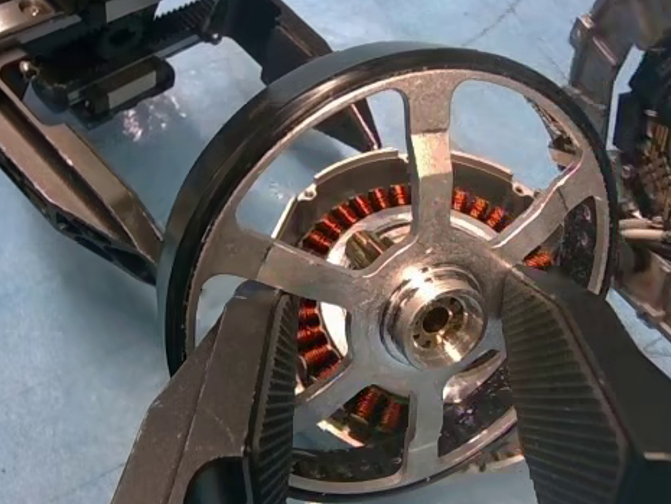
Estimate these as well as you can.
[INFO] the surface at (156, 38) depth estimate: 0.175 m.
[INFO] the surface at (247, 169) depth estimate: 0.078 m.
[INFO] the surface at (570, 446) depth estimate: 0.071 m.
